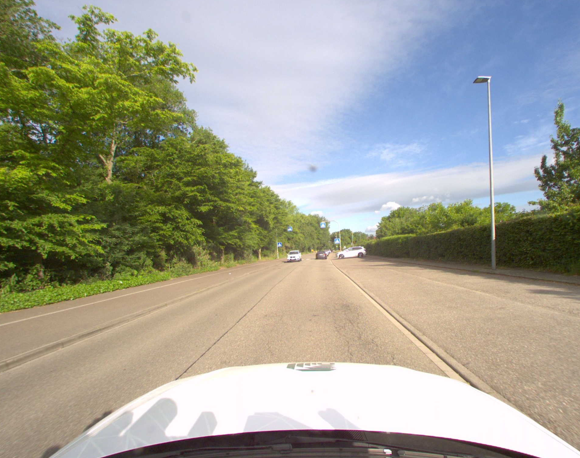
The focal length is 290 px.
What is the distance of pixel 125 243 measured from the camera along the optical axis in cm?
1686

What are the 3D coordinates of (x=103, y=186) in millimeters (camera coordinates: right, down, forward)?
(-12640, -2810, 21159)

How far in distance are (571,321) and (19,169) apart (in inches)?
594

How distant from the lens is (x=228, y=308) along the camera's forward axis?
26.1 ft

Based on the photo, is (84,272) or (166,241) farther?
(166,241)

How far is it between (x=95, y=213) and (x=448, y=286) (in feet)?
52.6

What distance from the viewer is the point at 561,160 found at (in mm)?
11381

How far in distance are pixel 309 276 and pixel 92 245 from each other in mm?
10158

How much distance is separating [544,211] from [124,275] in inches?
738

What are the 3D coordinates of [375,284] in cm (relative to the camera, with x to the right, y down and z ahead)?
(331, 212, 1107)

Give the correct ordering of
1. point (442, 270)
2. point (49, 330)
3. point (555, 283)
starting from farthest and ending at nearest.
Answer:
point (442, 270), point (555, 283), point (49, 330)

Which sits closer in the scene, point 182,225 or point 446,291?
point 446,291

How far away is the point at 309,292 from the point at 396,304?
3.53m

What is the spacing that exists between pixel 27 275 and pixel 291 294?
30.9 feet

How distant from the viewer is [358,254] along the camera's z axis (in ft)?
143

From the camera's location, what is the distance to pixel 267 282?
14.2 metres

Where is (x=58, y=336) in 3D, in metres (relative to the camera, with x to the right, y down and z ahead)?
(-4.59, 2.13, 6.01)

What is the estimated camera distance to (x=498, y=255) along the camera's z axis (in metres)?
13.4

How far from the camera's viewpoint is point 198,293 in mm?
12243

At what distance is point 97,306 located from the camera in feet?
29.8

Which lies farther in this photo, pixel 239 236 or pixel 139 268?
pixel 239 236

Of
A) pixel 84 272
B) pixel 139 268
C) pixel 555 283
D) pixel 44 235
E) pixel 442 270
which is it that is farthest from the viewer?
pixel 139 268

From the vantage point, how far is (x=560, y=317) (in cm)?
472
